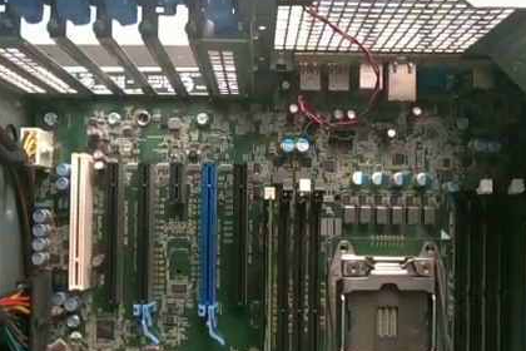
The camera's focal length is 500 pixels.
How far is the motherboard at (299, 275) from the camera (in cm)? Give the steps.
Physical size ≈ 30.0 cm
Opposite edges: (53, 279), (512, 272)
Apparent size = √((512 - 53)² + (279 - 272)²) = 459 px
Depth = focal length · physical size / apparent size = 500 · 30.0 / 459 = 32.7 cm
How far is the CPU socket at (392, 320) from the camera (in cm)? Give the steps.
Physical size ≈ 7.4 cm
Opposite edges: (328, 320), (441, 320)
Apparent size = 441 - 328 = 113 px
Depth = focal length · physical size / apparent size = 500 · 7.4 / 113 = 32.7 cm
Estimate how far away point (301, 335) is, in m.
0.32
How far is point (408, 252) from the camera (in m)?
0.32
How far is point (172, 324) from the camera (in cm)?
32.1
